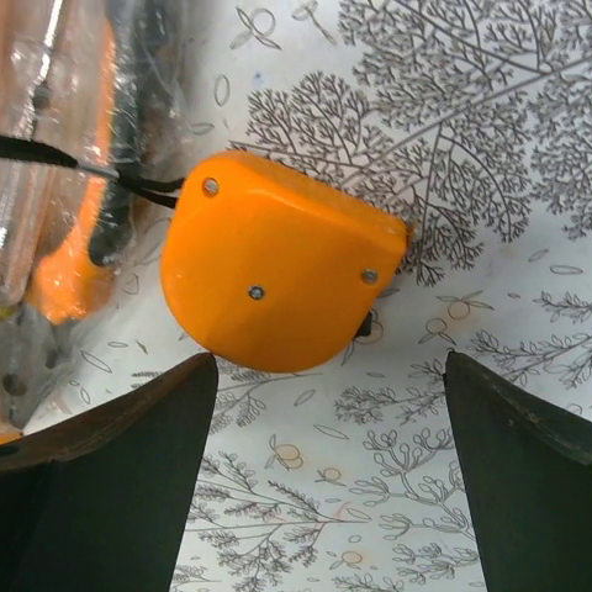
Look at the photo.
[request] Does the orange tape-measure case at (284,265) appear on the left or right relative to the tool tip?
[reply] left
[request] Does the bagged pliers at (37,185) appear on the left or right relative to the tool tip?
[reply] left
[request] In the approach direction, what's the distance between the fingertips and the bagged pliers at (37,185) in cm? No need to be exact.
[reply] 2 centimeters
